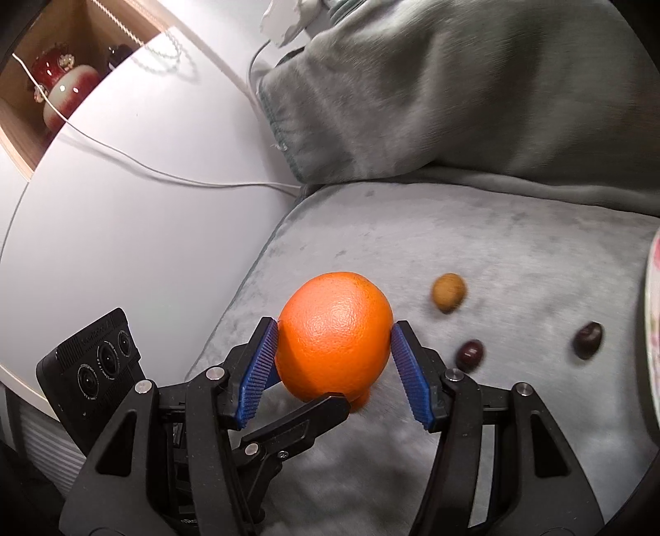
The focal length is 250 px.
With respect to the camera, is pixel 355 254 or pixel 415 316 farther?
pixel 355 254

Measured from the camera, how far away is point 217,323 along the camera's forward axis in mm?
366

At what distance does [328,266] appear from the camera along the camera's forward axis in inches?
11.42

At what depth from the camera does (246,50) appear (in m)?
0.285

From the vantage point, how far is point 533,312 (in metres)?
0.137

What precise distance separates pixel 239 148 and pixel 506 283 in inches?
14.87

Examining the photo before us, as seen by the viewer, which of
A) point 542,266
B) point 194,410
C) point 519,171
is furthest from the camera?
point 519,171

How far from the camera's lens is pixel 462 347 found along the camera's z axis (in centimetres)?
14.6

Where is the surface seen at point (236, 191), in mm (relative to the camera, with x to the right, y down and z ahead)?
(-143, -104, 356)

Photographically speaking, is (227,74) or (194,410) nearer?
(194,410)

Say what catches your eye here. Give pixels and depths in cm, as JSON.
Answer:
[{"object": "white tabletop", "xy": [124, 230], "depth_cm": 25.3}, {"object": "soft blanket", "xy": [515, 255], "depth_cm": 16.7}]

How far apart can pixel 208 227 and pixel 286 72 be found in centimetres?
24.0

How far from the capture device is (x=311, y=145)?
316mm

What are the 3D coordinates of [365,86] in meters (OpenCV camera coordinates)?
(0.033, -0.167, 0.201)

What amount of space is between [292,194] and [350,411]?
0.346 meters

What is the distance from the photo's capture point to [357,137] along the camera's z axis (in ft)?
0.899

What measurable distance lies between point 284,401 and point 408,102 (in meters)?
0.302

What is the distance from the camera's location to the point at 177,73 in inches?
9.40
